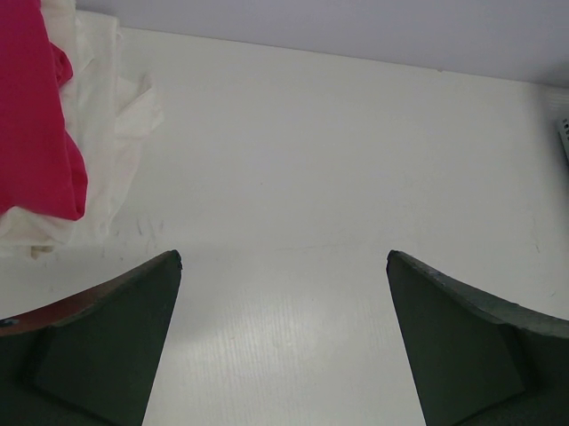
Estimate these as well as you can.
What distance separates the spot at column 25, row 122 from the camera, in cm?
23.8
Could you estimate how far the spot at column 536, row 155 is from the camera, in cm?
55.6
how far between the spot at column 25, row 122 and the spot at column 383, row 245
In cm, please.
36.0
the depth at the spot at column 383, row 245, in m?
0.418
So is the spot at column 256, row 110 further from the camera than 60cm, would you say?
no
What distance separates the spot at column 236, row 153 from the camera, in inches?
15.0
